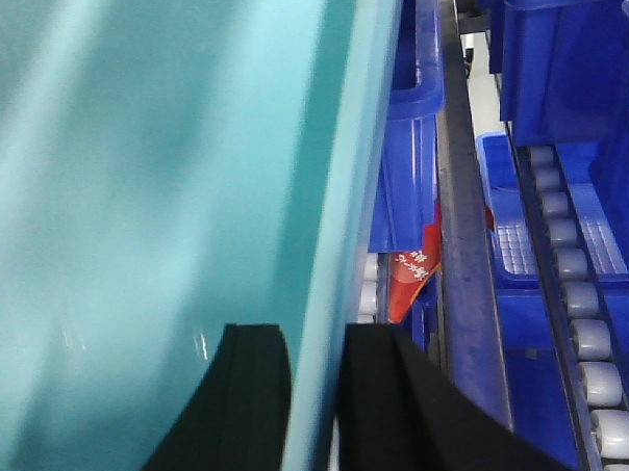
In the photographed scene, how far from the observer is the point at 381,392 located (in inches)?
3.74

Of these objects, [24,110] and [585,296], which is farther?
[585,296]

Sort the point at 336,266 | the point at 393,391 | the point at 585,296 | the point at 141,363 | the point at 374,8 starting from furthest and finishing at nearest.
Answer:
1. the point at 585,296
2. the point at 141,363
3. the point at 374,8
4. the point at 336,266
5. the point at 393,391

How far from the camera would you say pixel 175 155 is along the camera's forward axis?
0.235 metres

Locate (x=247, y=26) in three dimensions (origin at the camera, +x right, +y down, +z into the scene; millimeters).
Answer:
(-32, -99, 242)

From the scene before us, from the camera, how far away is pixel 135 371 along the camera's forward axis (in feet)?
0.709

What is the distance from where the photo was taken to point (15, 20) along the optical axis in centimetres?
23.3

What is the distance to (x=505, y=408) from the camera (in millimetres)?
359

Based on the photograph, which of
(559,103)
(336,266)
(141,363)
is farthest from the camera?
(559,103)

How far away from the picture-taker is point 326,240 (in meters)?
0.140

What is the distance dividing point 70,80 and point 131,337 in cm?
11.8

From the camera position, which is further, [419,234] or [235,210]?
[419,234]

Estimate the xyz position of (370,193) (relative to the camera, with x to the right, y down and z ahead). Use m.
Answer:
(0.018, -0.013, 0.165)

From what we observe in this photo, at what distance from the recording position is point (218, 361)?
0.097 metres

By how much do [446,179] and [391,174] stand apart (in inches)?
4.88

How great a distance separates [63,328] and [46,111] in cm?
9.5

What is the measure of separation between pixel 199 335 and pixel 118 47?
136 millimetres

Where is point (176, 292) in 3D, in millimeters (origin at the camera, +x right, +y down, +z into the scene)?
(-60, 25, 227)

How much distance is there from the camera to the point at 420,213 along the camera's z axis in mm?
448

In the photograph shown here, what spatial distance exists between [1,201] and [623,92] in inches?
19.83

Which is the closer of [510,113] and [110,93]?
[110,93]

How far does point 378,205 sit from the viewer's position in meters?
0.439

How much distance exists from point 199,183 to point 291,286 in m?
0.064
